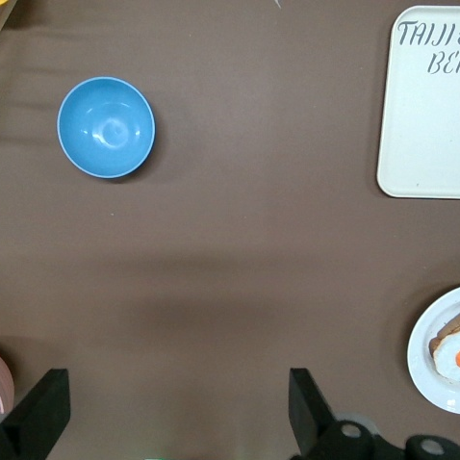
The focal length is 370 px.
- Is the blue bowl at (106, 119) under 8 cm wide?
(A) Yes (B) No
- (B) No
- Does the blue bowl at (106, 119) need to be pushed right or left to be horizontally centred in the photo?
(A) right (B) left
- (A) right
